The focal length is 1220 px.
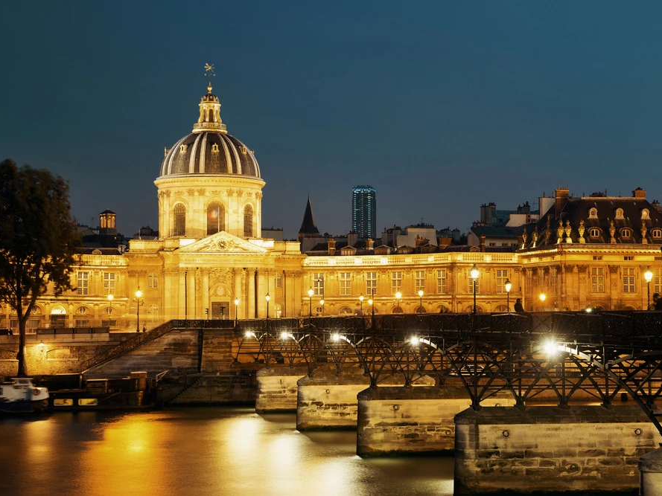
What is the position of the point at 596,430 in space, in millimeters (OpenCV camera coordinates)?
(8719, 5985, 40224)

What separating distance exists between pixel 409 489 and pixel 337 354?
2604cm

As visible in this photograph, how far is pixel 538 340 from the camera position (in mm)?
37862

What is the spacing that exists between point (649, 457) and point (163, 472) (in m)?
25.7

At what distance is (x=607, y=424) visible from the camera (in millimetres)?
40351

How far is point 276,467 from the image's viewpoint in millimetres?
52765

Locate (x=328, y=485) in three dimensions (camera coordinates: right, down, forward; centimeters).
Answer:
(-9, 931, 4784)

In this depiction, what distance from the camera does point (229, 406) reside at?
7926cm

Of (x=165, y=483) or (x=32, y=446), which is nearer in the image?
(x=165, y=483)

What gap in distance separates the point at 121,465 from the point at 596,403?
27974mm

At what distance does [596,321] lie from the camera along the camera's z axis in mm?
35121

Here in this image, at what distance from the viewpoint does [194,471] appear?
52207 millimetres

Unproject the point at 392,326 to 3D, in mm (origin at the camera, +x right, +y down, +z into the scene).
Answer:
(2679, 3432, 53741)

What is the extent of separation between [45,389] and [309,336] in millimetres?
16794

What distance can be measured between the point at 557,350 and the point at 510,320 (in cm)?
357

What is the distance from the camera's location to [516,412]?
133ft

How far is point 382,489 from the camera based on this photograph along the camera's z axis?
4589 cm

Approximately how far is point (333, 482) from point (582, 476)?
11.7 metres

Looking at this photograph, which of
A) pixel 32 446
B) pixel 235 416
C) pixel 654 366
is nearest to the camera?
pixel 654 366

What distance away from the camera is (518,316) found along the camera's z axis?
40.5 meters

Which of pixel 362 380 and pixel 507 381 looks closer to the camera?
pixel 507 381

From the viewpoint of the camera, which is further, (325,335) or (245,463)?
(325,335)

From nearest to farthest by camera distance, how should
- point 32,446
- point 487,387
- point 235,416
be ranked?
point 487,387 < point 32,446 < point 235,416
